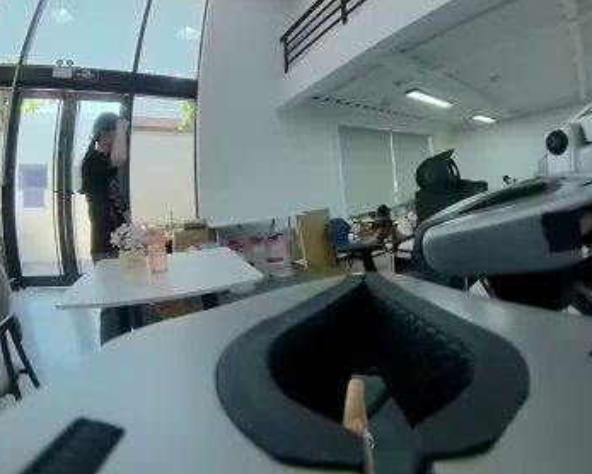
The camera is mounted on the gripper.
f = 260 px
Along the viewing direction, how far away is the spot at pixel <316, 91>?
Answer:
It's roughly 3.08 meters from the lens.
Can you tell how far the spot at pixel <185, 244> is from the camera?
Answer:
About 3.18 meters.
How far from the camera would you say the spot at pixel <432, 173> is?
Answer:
Depth: 1.08 meters.
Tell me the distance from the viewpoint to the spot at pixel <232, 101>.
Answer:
It's 3.46 meters away.
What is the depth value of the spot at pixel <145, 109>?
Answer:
Estimated at 3.25 meters.
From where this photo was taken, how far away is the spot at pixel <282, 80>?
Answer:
Its depth is about 3.55 meters.
